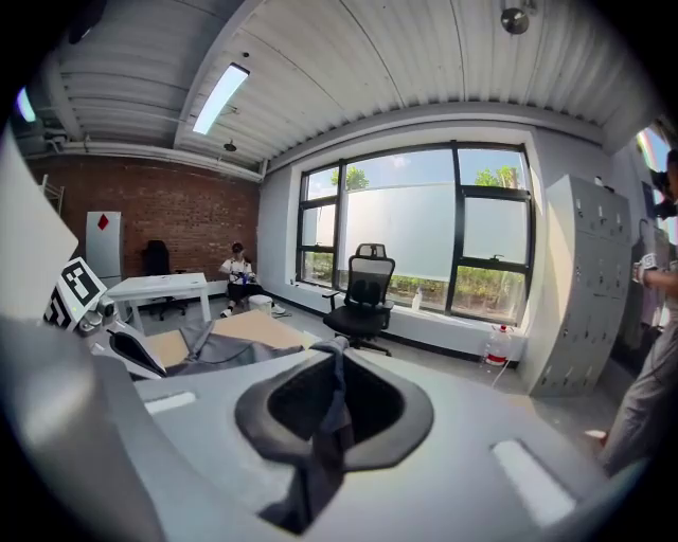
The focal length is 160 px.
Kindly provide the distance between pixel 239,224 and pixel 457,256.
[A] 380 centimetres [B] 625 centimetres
[A] 380 centimetres
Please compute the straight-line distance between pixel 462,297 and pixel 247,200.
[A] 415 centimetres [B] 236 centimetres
[A] 415 centimetres
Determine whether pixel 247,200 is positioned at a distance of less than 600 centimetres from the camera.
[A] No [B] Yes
[B] Yes
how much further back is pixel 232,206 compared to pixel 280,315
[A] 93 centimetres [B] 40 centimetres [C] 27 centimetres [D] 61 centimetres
[B] 40 centimetres
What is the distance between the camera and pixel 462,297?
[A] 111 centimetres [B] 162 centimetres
[B] 162 centimetres
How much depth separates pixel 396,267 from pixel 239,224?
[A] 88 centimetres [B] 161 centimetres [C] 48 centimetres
[A] 88 centimetres
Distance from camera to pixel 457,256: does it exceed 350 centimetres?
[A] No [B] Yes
[A] No
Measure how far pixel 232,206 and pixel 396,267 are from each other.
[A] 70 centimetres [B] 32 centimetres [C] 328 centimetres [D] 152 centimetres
[C] 328 centimetres
